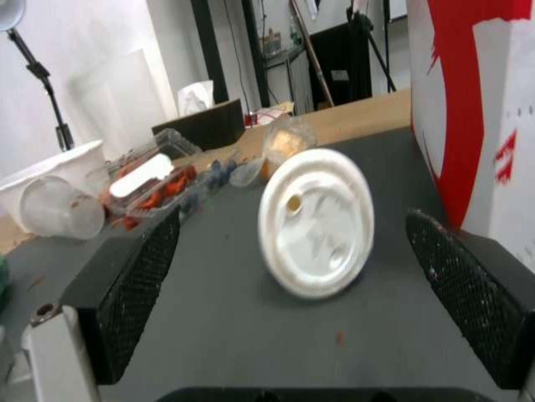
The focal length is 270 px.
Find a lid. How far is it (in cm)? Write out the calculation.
Location: (316, 207)
Opposite edges: (258, 223), (373, 223)
Size in the image = 373 - 258 = 115 px
Physical size ≈ 8.9 cm
Depth = focal length · physical size / size in the image = 270 · 8.9 / 115 = 20.9 cm
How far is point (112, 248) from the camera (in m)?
0.091
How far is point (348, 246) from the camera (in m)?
0.211
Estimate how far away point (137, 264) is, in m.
0.088
